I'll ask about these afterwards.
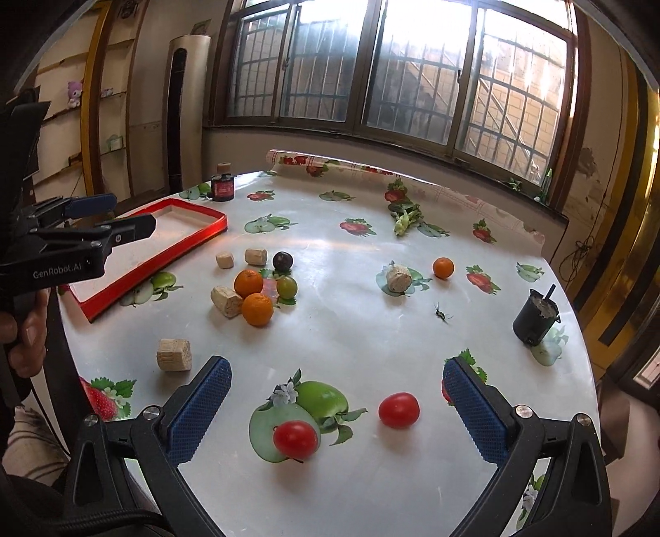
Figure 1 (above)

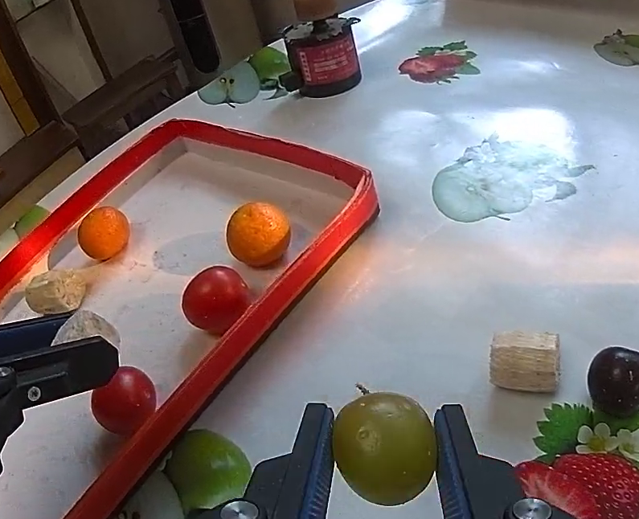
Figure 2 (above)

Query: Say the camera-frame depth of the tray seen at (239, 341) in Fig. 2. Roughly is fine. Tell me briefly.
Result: Maybe 217 millimetres.
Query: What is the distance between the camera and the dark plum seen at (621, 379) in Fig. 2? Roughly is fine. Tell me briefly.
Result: Roughly 156 millimetres from the viewpoint.
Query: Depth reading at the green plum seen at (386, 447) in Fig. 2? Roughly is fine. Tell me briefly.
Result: I'd estimate 107 millimetres.
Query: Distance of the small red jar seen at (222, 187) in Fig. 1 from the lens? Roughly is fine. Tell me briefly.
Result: It's about 524 millimetres away.
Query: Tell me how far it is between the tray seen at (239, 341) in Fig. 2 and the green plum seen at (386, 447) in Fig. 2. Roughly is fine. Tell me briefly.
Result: Around 121 millimetres.
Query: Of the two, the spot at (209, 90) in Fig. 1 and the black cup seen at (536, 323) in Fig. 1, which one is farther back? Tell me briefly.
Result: The spot at (209, 90) in Fig. 1, by depth.
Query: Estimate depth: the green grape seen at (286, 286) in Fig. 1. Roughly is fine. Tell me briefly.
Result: Around 298 millimetres.
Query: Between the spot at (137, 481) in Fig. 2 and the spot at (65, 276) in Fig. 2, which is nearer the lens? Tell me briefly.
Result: The spot at (137, 481) in Fig. 2 sits closer.
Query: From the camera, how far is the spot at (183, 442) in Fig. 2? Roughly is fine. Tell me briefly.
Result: It's 210 millimetres away.
